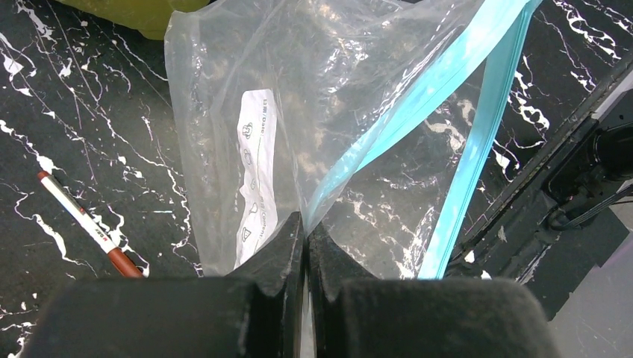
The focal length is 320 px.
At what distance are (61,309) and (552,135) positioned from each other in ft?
1.616

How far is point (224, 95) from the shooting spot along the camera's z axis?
0.330 meters

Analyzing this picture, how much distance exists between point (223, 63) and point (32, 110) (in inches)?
7.56

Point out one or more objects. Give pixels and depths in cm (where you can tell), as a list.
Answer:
- red-and-white pen [82, 221]: 29.5 cm
- blue zipper [419, 97]

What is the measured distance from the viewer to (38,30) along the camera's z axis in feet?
1.072

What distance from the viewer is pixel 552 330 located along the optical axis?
356 mm

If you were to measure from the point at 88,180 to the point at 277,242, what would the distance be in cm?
28.9

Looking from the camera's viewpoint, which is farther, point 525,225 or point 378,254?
point 525,225

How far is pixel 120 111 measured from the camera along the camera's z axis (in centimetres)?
32.6

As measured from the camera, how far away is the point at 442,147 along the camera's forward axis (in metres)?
0.367

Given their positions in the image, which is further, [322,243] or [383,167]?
[383,167]

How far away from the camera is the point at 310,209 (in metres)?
0.129

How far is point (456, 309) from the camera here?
1.27 inches

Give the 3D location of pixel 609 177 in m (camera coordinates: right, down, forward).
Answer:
(0.357, -0.006, 0.381)

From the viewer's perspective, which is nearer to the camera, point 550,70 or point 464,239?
point 464,239

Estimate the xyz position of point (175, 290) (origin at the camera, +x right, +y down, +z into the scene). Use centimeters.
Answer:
(-1.4, 1.2, 3.4)

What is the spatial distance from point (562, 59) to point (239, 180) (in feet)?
1.445

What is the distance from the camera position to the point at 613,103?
415mm
